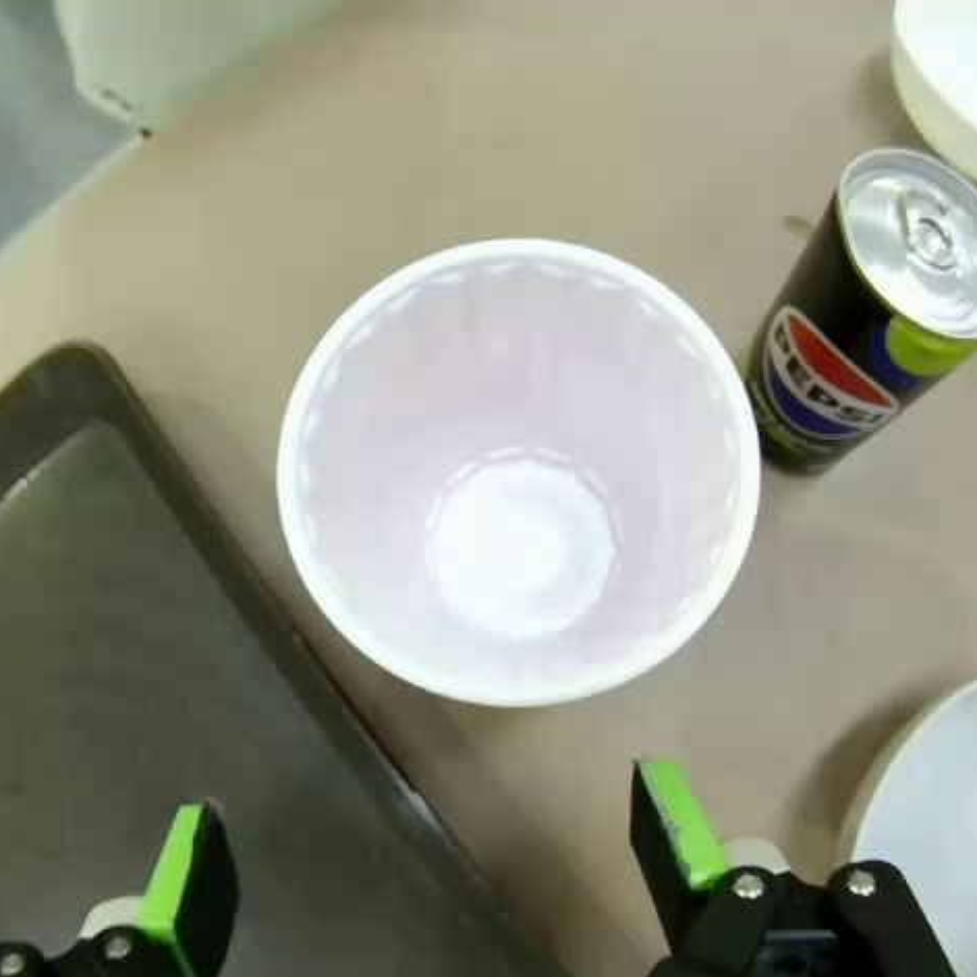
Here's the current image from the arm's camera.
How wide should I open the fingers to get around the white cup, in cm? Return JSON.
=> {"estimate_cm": 9.7}
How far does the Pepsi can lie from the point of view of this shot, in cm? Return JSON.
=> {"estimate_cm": 13.6}
